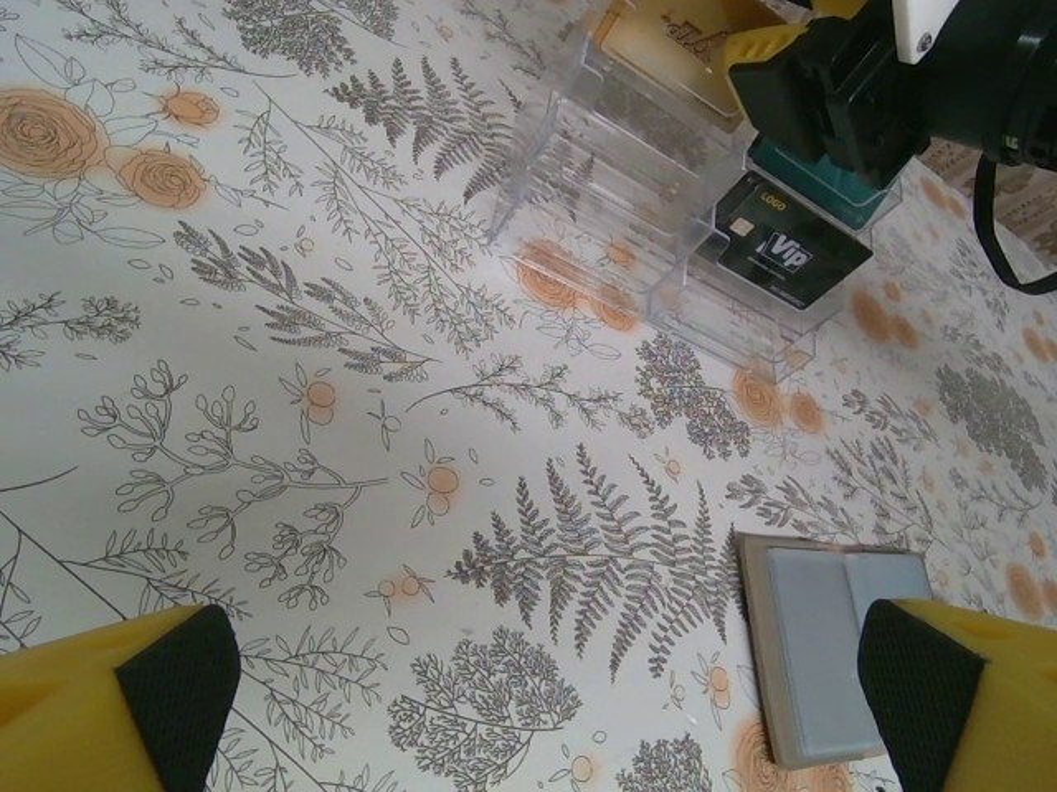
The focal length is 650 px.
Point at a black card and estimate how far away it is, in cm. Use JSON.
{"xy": [783, 248], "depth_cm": 35.0}
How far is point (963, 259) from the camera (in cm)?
62.4
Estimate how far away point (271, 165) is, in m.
0.27
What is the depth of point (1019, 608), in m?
0.44
